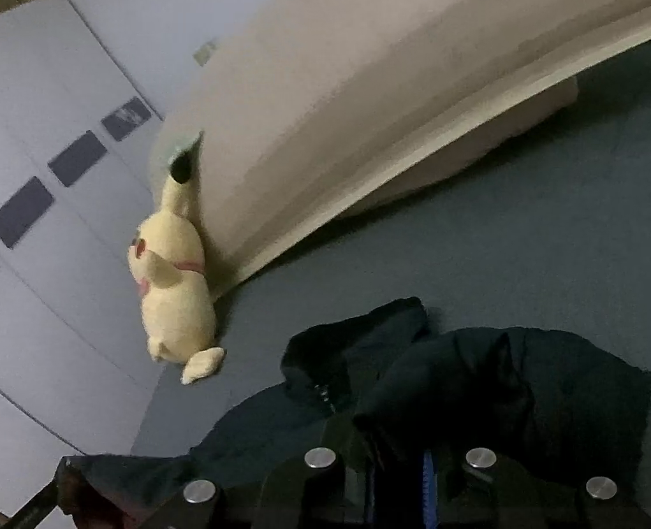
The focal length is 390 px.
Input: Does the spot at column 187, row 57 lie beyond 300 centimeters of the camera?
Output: No.
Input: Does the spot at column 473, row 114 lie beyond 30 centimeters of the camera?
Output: Yes.
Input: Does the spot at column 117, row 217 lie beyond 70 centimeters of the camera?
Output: Yes.
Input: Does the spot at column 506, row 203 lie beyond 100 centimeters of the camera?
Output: No.
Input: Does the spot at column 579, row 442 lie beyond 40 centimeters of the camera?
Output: No.
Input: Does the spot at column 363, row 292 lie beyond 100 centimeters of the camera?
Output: No.
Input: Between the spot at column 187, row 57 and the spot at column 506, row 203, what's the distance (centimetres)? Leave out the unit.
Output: 164.4
